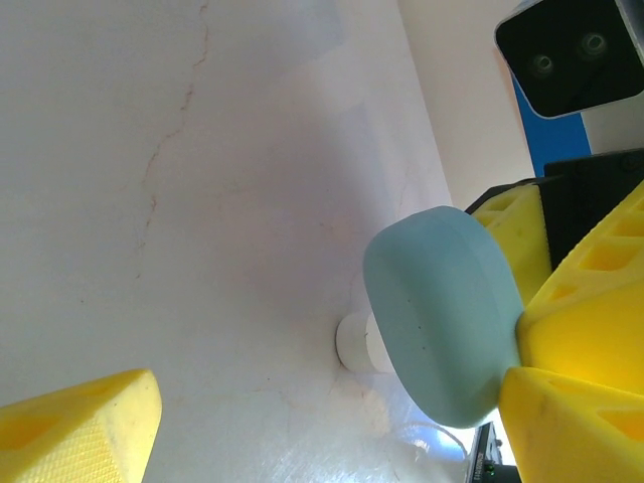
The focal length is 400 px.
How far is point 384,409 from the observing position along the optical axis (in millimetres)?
291

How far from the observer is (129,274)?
143 mm

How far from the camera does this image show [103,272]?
135 millimetres

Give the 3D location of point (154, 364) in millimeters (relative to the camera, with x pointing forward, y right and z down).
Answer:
(144, -61, 45)

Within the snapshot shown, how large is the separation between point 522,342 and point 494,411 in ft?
0.065

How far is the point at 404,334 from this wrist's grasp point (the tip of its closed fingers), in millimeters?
25

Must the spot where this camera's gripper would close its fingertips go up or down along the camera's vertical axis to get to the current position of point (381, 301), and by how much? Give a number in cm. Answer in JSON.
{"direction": "up", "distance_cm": 1.8}

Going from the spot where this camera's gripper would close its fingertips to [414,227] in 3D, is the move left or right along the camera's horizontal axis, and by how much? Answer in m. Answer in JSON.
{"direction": "right", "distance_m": 0.022}

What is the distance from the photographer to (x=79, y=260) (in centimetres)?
12.9

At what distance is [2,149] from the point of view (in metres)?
0.117

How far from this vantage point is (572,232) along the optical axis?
0.502ft

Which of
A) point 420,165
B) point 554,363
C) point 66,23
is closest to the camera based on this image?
point 554,363

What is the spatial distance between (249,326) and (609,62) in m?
0.173

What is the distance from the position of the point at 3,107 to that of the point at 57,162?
20 mm

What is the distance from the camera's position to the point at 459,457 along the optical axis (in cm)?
41.1

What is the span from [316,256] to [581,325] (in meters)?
0.178

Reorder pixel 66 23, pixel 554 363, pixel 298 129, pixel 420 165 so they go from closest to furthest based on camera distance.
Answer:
1. pixel 554 363
2. pixel 66 23
3. pixel 298 129
4. pixel 420 165

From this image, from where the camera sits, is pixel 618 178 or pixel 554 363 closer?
pixel 554 363

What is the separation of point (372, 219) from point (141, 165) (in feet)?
0.730

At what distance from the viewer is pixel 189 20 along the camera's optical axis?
0.198 metres

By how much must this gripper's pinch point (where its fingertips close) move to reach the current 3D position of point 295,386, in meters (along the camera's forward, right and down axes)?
(0.116, -0.016, 0.043)

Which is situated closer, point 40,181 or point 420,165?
point 40,181

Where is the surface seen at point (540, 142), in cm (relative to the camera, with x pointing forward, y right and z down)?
(61.9, 34.4, -15.5)

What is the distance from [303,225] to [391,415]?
0.165 metres

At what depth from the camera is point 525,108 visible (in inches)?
24.35

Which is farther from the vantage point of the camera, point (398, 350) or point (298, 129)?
point (298, 129)

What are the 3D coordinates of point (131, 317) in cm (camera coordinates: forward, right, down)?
(14.0, -6.8, 2.7)
